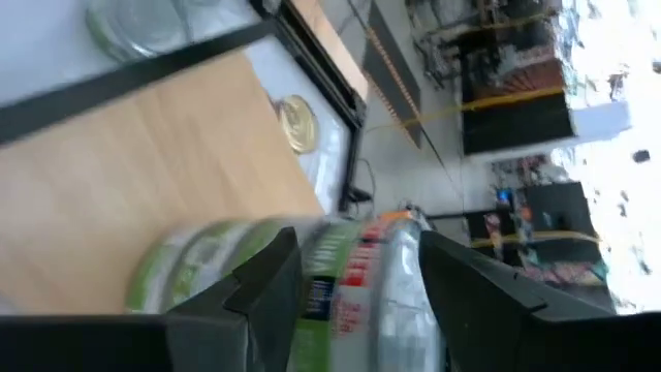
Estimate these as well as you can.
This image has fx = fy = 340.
Figure out the depth difference between the spot at (538, 211) and the closer green tins near (322, 267)
(A) 2.63 m
(B) 1.23 m
(A)
How far is the spot at (58, 288) from where the picture was taken?
(A) 0.07 m
(B) 0.54 m
(C) 0.14 m
(D) 0.28 m
(C)
Camera-to-spot at (433, 78) range?
(A) 4.78 m
(B) 3.28 m
(A)
